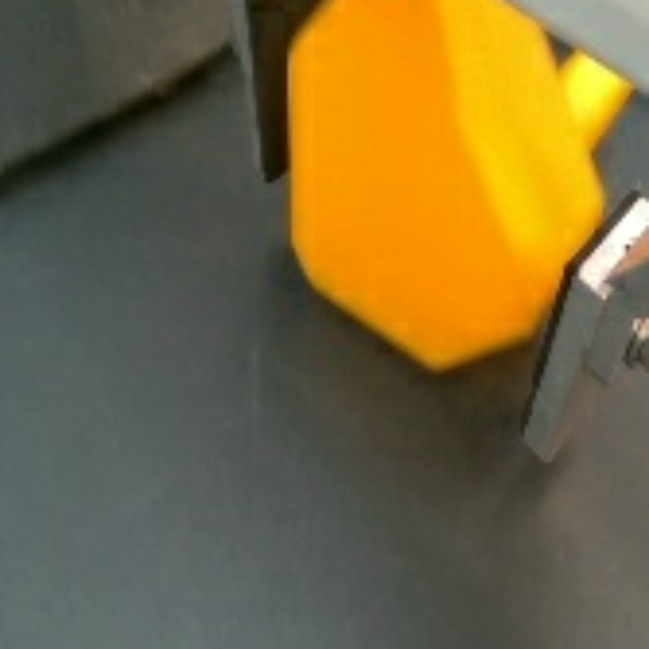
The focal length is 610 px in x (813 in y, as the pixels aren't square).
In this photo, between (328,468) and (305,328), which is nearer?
(328,468)

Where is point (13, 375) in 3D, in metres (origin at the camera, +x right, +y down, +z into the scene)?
(-0.076, 0.010, 0.153)

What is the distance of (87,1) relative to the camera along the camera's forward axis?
0.654 ft

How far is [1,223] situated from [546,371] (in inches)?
6.13

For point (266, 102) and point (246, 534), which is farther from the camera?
point (266, 102)

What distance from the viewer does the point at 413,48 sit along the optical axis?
11.5 cm

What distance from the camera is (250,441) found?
14.0cm

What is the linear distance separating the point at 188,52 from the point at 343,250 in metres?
0.102

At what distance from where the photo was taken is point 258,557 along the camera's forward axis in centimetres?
12.4

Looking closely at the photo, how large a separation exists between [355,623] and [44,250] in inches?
4.75

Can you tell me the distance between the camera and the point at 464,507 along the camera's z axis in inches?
5.05

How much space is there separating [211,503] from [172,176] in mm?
93

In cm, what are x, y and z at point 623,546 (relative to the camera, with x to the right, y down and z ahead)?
(6.3, 3.5, 12.2)

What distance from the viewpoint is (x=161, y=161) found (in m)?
0.200

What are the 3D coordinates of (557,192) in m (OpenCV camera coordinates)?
(0.051, -0.021, 0.130)

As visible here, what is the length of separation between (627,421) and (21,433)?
142 millimetres

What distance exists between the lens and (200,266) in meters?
0.173

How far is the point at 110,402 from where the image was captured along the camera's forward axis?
14.7 centimetres

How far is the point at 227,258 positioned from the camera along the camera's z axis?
0.571ft

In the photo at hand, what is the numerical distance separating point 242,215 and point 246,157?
0.89 inches

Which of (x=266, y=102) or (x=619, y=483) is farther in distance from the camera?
(x=266, y=102)
